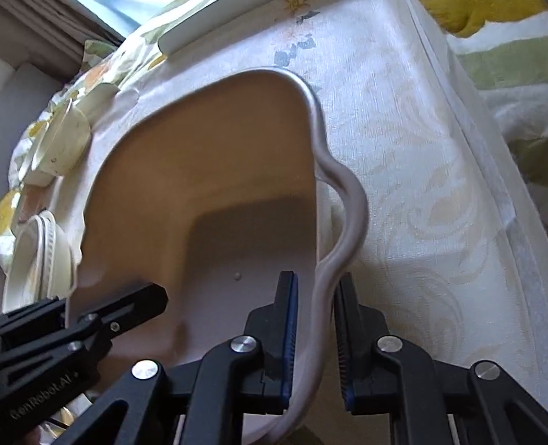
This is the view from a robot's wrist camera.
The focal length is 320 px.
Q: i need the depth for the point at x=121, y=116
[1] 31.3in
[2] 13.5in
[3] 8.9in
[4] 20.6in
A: [2]
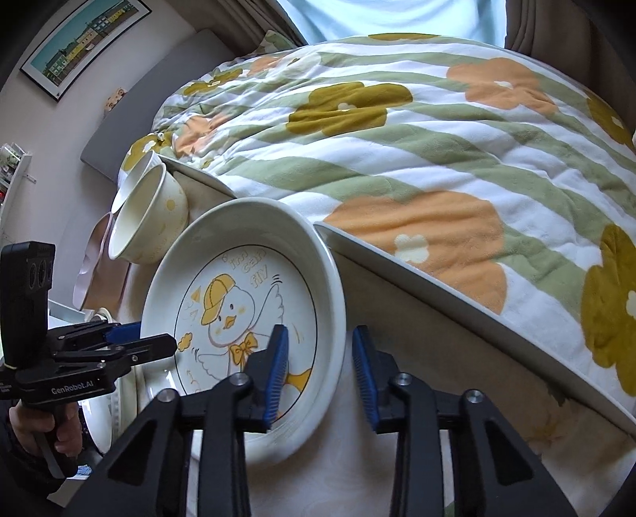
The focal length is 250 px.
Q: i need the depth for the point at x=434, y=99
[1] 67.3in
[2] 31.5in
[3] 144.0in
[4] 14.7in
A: [4]
